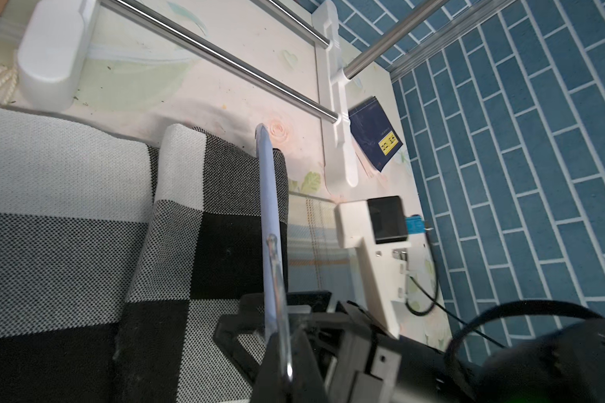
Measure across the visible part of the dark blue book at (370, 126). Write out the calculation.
Physical span ≈ 13.3 cm
Opposite edges: (357, 105), (390, 158)
Span in pixels = √((390 − 357)² + (158 − 105)²) = 62 px
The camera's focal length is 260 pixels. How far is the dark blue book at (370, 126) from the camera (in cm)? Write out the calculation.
Depth = focal length × physical span ÷ span in pixels = 260 × 13.3 ÷ 62 = 55.8 cm
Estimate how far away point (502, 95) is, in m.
0.580
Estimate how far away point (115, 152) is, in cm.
23.4
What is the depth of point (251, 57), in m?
0.409
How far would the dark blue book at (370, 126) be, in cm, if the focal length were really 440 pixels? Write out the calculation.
Depth = focal length × physical span ÷ span in pixels = 440 × 13.3 ÷ 62 = 94.4 cm
